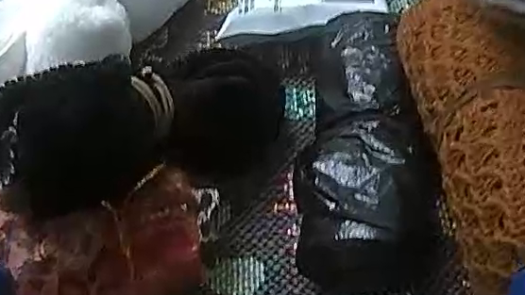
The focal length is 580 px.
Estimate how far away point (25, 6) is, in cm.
23.7
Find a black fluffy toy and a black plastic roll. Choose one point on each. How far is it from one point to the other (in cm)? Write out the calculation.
Black fluffy toy: at (74, 136), depth ≈ 16.3 cm
Black plastic roll: at (368, 179), depth ≈ 18.0 cm
Gap in the image plane ≈ 8.9 cm
Depth gap = 18.0 − 16.3 = 1.7 cm
Straight-line distance = √(gap in the image plane² + depth gap²) = √(8.9² + 1.7²) = 9.1 cm
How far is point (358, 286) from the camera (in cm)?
18.3
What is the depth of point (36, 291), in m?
0.167
